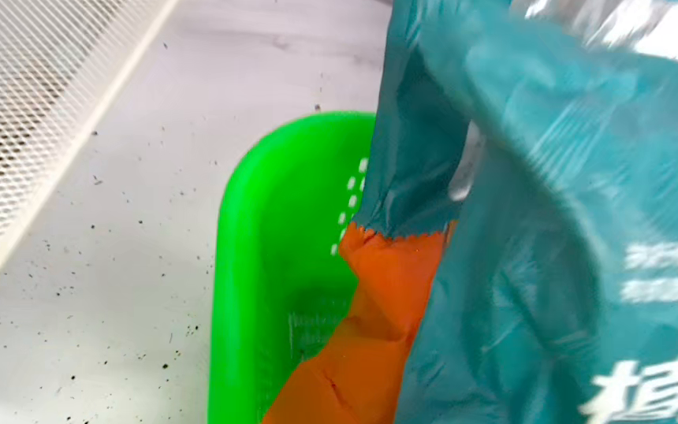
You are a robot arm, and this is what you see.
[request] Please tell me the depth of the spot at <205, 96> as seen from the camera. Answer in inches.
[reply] 15.7 inches.
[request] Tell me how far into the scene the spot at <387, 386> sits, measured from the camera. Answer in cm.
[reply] 19.4 centimetres.
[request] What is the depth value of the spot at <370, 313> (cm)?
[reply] 20.9 centimetres.
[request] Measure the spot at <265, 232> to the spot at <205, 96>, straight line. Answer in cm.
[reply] 18.4 centimetres.
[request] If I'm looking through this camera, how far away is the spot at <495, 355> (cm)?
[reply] 13.9 centimetres.
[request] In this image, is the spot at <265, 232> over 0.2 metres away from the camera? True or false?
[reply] True.
